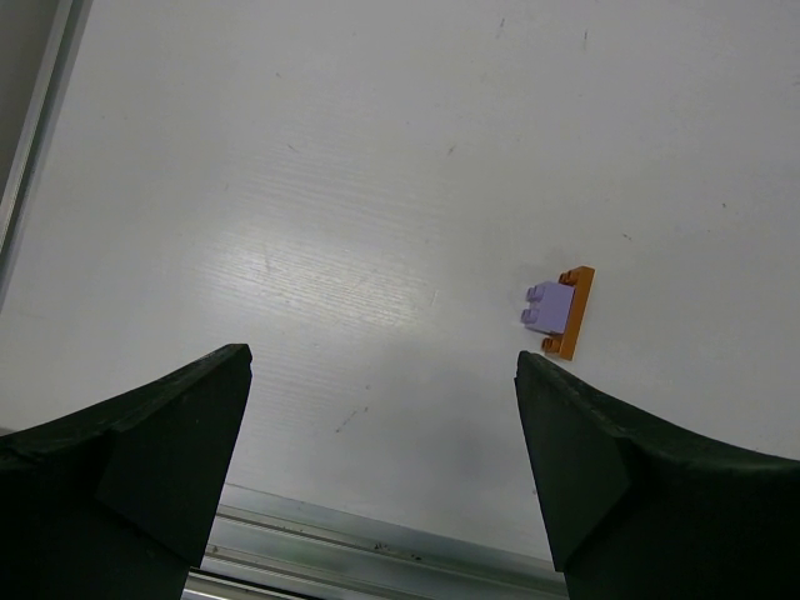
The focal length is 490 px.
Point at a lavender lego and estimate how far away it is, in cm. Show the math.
Location: (551, 299)
Endpoints: (540, 332), (553, 281)
Size in the image = √((553 - 540)² + (332 - 281)²) = 53 px
Actual size ≈ 3.5 cm
Depth = focal length · actual size / size in the image = 490 · 3.5 / 53 = 32.4 cm
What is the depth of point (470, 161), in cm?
36.1
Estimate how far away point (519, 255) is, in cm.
35.7
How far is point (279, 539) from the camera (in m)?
0.346
